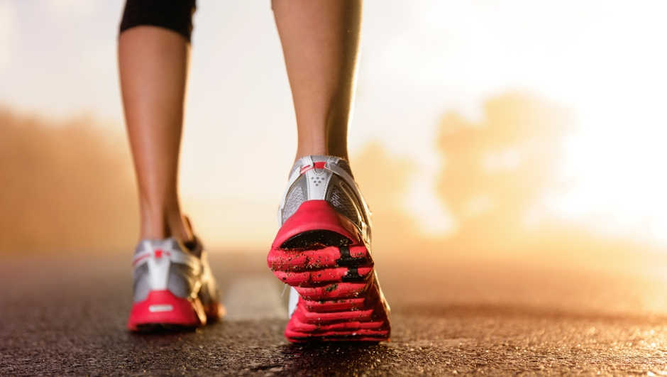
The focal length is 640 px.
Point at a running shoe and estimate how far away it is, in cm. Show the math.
Position in the image: (328, 256)
Opposite edges: (312, 155), (342, 340)
Apparent span = √((342 − 312)² + (340 − 155)²) = 187 px
Actual span ≈ 19.0 cm
Distance = focal length × actual span / apparent span = 640 × 19.0 / 187 = 65.0 cm
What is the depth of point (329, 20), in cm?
74.0
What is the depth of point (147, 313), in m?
0.860
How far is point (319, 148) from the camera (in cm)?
72.3
